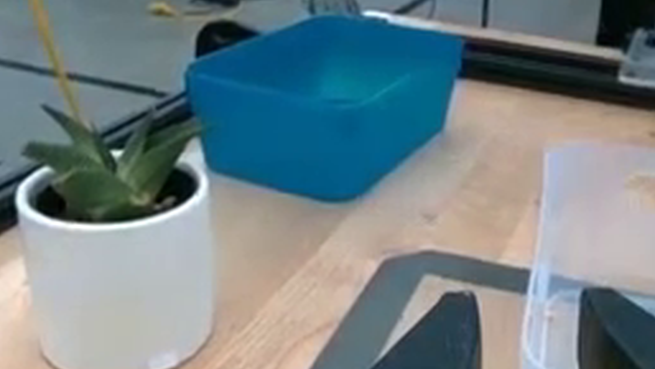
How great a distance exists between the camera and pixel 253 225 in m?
0.494

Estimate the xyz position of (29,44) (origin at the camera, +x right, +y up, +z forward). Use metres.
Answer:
(-1.022, 0.491, 3.042)

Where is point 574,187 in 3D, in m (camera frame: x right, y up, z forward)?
(0.121, -0.001, 0.390)

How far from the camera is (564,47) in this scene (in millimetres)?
782

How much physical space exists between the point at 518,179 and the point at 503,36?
318 mm

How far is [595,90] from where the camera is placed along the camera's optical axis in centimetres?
69.3

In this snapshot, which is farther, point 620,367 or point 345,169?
point 345,169

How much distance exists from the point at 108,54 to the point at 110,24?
371 mm

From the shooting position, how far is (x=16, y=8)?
3452 mm

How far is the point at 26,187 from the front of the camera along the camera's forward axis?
36.4cm

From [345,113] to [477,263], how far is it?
0.398 ft

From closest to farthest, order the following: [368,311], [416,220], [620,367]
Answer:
1. [620,367]
2. [368,311]
3. [416,220]

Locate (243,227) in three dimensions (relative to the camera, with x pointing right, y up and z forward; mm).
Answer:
(-46, -25, 490)

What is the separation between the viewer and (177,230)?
34.9cm

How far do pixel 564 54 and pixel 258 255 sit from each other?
1.392ft

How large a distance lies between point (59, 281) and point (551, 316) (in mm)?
225

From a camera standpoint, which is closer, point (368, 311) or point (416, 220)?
point (368, 311)

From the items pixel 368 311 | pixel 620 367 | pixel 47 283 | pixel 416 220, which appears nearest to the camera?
pixel 620 367

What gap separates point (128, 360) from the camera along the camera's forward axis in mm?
362

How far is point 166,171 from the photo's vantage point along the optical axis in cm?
37.4

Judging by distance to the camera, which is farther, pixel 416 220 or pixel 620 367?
pixel 416 220

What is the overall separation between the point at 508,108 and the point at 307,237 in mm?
272

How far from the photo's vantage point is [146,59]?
111.10 inches
